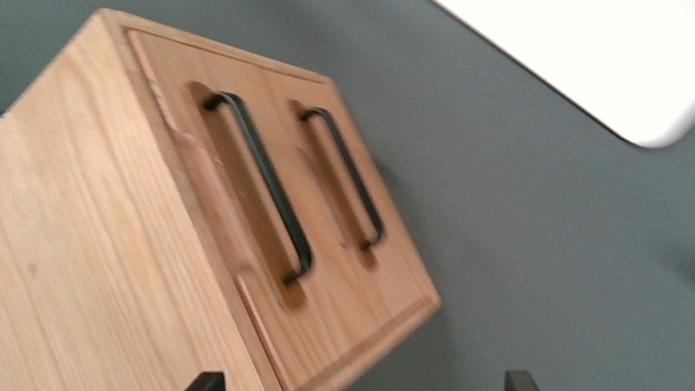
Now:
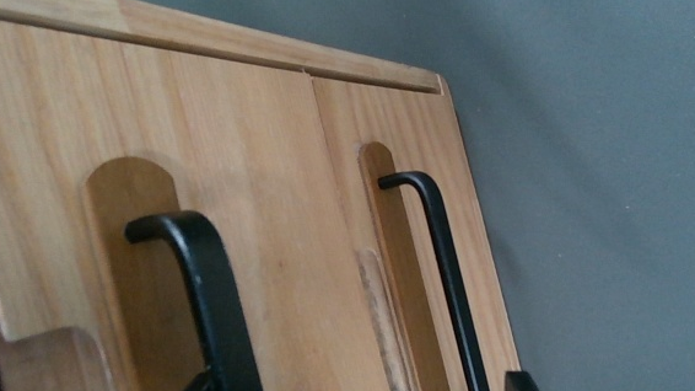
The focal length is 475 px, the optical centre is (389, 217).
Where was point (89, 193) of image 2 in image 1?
[188, 94]
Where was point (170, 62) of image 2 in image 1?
[203, 54]
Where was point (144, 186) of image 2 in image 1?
[205, 95]
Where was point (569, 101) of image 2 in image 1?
[400, 78]
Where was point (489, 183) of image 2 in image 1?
[369, 135]
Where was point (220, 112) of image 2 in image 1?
[224, 75]
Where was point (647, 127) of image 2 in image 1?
[441, 82]
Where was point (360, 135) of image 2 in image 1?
[287, 97]
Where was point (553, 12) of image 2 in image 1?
[382, 33]
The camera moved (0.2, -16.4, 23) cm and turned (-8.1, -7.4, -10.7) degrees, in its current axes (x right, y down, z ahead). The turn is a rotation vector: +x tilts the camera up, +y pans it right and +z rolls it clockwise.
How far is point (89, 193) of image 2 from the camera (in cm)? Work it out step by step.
In image 1: (188, 94)
Lens distortion: small
Corrected for the turn = (188, 94) rotated by (8.1, 7.4, 10.7) degrees = (281, -4)
Parallax in y = -4 - 193 = -197 px
Pixels from centre = -4 - 217 = -221 px
Depth = (focal length · move down - pixels from centre · move ahead) / parallax = (475 · (-16.4) - (-221) · 23) / (-197) = (-7790 - (-5083)) / (-197) = -2707 / (-197) = 13.7 cm
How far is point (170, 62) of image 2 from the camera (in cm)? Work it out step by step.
In image 1: (203, 54)
Lens distortion: small
Corrected for the turn = (203, 54) rotated by (8.1, 7.4, 10.7) degrees = (301, -45)
Parallax in x = 301 - 170 = 131 px
Pixels from centre = 301 - 389 = -88 px
Depth = (focal length · move right - pixels from centre · move ahead) / parallax = (475 · 0.2 - (-88) · 23) / 131 = (95 - (-2024)) / 131 = 2119 / 131 = 16.2 cm
